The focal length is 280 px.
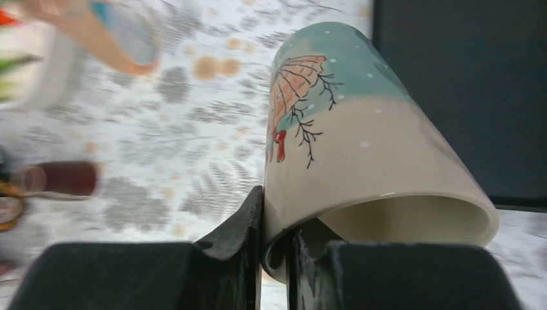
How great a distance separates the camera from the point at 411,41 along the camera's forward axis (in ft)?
1.252

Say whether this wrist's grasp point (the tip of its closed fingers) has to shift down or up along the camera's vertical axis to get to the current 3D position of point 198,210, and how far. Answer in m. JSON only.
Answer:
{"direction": "down", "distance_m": 0.061}

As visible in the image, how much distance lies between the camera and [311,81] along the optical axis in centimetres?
12.6

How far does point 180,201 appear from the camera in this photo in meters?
0.426

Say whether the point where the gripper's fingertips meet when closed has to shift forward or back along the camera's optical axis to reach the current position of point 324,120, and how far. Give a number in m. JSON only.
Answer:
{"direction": "back", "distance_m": 0.041}

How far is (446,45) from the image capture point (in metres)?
0.373

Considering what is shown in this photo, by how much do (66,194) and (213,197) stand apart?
0.711 ft

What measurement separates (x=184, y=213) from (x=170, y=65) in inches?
9.31

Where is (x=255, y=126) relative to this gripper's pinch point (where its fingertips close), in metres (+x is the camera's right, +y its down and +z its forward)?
(-0.029, -0.065, 0.265)

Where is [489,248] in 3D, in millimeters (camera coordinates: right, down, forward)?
(266, 112, 344)

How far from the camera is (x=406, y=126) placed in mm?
101

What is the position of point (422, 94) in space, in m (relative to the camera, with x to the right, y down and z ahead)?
(0.197, -0.086, 0.374)

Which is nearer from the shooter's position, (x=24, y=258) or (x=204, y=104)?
(x=204, y=104)

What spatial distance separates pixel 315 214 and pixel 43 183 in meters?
0.438

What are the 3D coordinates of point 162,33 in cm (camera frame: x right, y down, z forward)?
(-18.6, -20.5, 45.6)

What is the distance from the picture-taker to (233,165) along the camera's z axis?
1.361 feet

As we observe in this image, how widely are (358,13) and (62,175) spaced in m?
0.487

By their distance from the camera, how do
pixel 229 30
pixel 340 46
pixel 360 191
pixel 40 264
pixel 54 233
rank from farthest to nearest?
pixel 54 233, pixel 229 30, pixel 340 46, pixel 360 191, pixel 40 264

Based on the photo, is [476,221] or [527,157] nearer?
[476,221]

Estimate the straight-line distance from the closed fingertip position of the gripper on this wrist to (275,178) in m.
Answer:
0.040

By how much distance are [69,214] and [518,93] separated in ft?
2.252

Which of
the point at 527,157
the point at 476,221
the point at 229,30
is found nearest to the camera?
the point at 476,221

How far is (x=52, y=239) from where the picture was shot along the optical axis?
462 mm

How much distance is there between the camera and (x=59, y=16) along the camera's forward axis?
0.302 metres

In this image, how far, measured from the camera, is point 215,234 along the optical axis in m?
0.085

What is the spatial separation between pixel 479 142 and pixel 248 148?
0.309 metres
